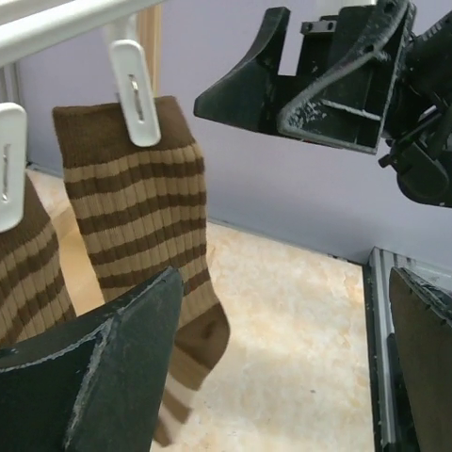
Suppose the image is cut in two down the middle and only the right piece is saved. Is the white clip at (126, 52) in the saved piece?
Answer:
No.
Would someone who claims the white clip lies right of the image centre be mistaken?
Answer:
Yes.
